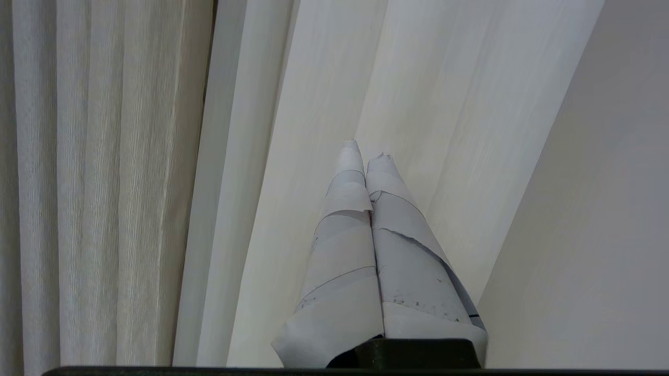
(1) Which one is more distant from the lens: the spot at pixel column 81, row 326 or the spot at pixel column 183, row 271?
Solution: The spot at pixel column 81, row 326.
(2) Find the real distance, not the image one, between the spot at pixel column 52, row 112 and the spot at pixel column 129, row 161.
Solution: Approx. 13.4 cm.
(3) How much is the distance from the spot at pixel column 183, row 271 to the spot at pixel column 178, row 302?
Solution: Approx. 3.5 cm.
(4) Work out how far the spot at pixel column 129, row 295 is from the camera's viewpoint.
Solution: Approx. 33.2 cm.
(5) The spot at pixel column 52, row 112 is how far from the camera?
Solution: Approx. 34.6 cm.
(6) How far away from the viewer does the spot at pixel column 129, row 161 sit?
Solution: Approx. 29.6 cm.
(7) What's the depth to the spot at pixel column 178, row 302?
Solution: Approx. 32.6 cm.
